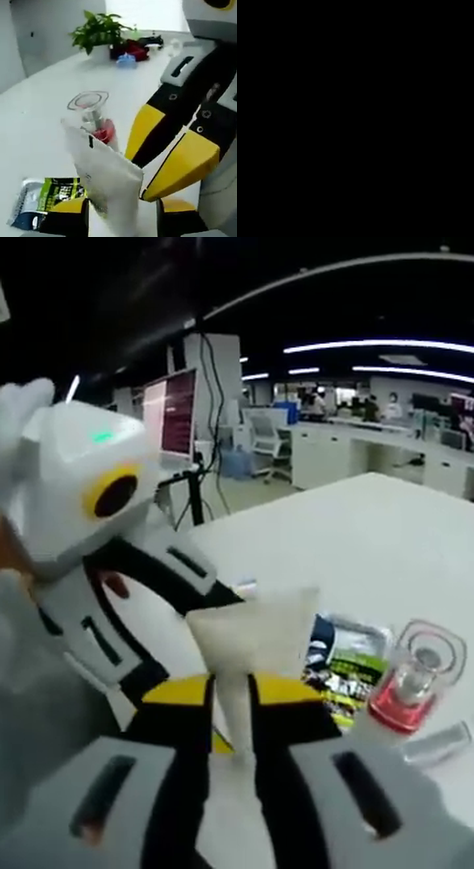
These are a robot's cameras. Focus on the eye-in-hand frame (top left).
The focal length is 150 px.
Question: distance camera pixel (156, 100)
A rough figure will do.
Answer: 4 inches

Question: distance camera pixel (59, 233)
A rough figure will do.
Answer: 2 inches

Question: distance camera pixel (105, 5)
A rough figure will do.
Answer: 75 inches

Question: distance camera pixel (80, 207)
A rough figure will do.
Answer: 3 inches

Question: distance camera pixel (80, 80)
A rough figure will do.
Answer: 28 inches

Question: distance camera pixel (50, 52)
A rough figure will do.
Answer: 99 inches

